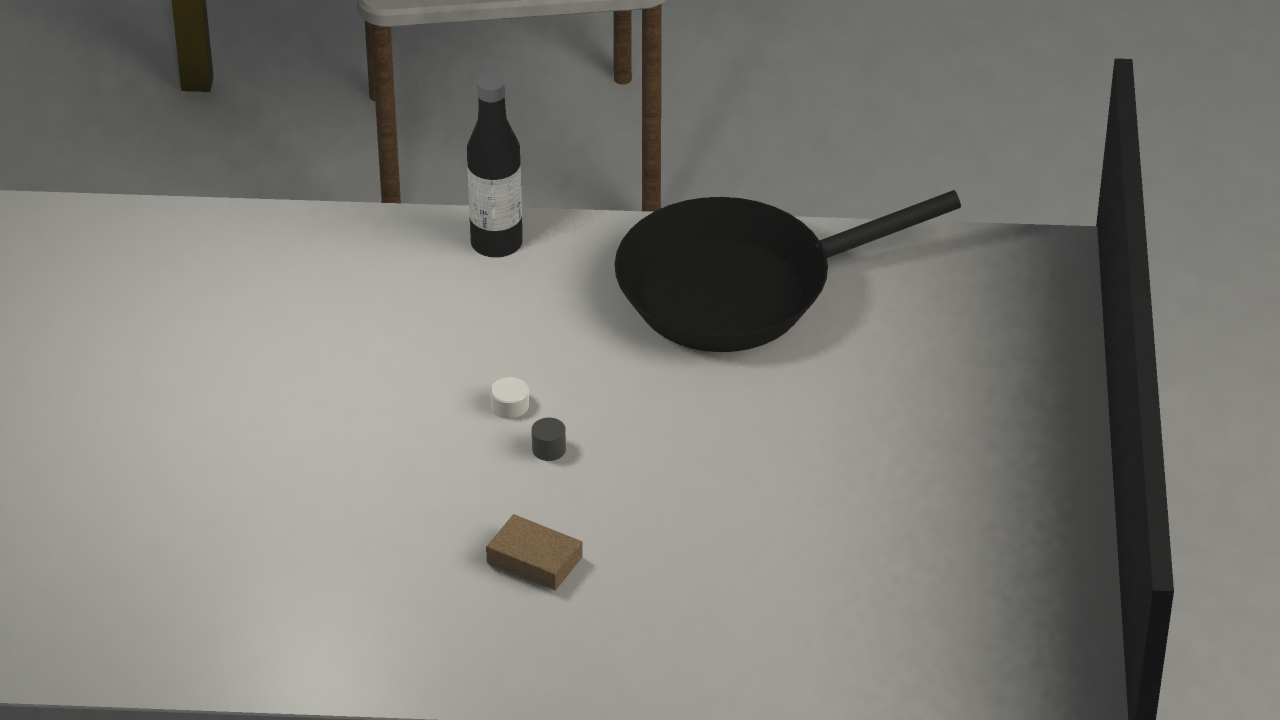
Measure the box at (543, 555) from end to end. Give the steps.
True size: about 9.0 cm
Edges: (495, 536), (573, 567)
Size in the image = sqrt((573 - 495)^2 + (567 - 536)^2) = 84 px
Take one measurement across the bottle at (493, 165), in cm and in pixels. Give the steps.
True size: about 6.0 cm
Edges: (467, 166), (520, 165)
Size in the image = sqrt((520 - 467)^2 + (166 - 165)^2) = 53 px
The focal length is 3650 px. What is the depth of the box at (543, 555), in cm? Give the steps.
Distance = focal length * true size / size in the image = 3650 * 9.0 / 84 = 391.1 cm
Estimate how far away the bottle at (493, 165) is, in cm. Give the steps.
Distance = focal length * true size / size in the image = 3650 * 6.0 / 53 = 413.2 cm
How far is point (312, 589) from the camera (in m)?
3.791
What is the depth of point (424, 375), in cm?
403.4
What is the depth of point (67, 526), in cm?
386.0
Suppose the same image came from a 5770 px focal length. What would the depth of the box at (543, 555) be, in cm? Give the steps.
Distance = focal length * true size / size in the image = 5770 * 9.0 / 84 = 618.2 cm
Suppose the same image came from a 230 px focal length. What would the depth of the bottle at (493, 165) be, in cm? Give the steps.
Distance = focal length * true size / size in the image = 230 * 6.0 / 53 = 26.0 cm
